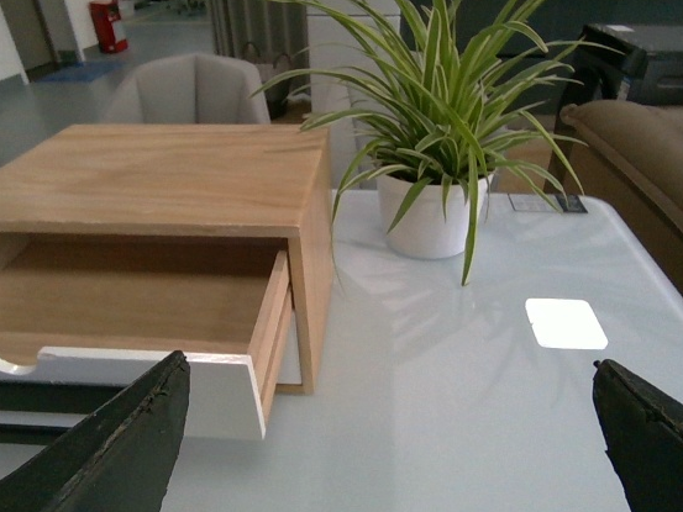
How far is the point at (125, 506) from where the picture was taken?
7.7 centimetres
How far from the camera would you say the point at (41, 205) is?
43.7 centimetres
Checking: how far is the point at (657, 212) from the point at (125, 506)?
131.8 centimetres
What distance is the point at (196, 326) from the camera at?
44.4 centimetres
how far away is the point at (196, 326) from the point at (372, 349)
21.9 centimetres
